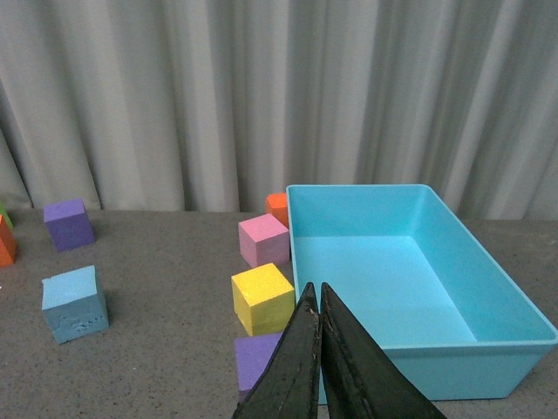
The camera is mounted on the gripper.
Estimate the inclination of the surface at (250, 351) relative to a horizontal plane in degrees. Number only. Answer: 2
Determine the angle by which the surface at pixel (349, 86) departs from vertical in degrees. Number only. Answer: 0
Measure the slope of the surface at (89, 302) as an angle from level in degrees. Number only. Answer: 85
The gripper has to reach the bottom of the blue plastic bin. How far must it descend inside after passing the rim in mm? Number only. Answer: 98
